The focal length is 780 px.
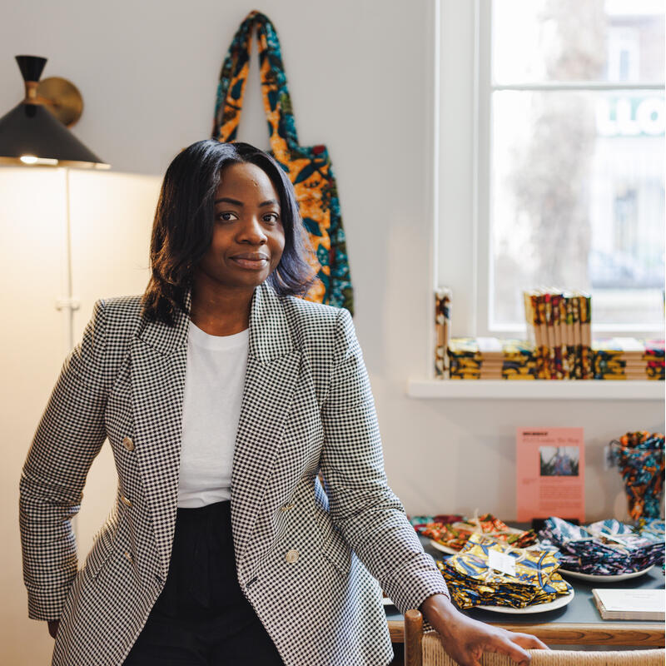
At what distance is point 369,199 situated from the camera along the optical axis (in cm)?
212

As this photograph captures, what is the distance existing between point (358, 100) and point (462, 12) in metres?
0.49

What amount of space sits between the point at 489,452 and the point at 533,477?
151mm

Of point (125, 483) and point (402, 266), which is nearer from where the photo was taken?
point (125, 483)

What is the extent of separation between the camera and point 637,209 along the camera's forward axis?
7.88 ft

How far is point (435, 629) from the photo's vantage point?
1.22m

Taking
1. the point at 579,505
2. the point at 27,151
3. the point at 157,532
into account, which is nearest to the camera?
the point at 157,532

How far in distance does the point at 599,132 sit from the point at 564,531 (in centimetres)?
121

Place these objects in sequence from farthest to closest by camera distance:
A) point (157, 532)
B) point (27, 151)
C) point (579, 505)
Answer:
point (579, 505) > point (27, 151) > point (157, 532)

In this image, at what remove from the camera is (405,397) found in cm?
218

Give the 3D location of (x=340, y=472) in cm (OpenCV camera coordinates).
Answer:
(1, 25, 139)

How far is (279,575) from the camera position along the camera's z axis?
52.2 inches

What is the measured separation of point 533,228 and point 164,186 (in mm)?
1377

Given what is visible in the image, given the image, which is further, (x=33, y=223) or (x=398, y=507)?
(x=33, y=223)

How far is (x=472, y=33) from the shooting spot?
7.56ft

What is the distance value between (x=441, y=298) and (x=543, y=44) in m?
0.86

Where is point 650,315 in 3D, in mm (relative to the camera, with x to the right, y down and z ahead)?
(991, -53, 2428)

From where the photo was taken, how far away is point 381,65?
209 centimetres

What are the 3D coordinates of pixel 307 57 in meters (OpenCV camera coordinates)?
(-0.07, -0.74, 2.09)

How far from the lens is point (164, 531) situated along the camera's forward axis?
51.1 inches

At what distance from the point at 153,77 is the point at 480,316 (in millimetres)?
1179

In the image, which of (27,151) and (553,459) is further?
(553,459)

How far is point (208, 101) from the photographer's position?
212 cm
